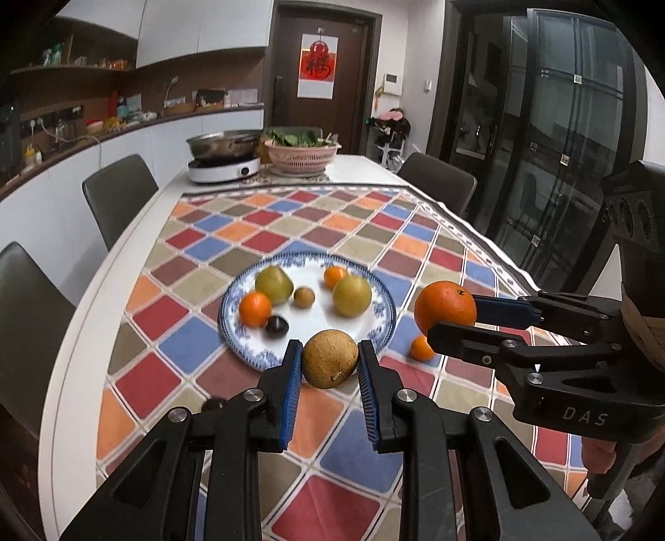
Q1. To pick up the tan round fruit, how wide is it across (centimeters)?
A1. approximately 2.4 cm

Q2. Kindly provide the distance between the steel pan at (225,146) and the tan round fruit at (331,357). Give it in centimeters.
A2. approximately 74.8 cm

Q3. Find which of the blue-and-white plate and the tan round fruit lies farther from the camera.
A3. the blue-and-white plate

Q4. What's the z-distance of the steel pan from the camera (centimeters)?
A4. approximately 63.1 cm

